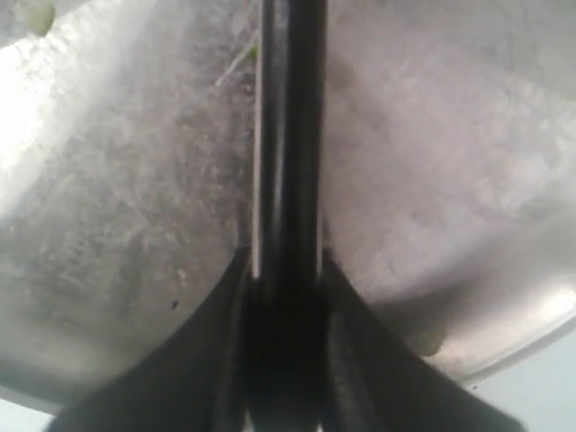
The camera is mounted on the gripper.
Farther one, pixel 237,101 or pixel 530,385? Pixel 530,385, it's more distant.
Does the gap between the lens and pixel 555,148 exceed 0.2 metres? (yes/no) No.
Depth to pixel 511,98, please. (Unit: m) Its depth is about 0.112 metres.
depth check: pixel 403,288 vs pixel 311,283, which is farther Pixel 403,288 sits farther back.
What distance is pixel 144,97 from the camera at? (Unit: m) Depth: 0.109 metres.
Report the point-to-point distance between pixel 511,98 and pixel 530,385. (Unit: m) I'd say 0.087 metres.
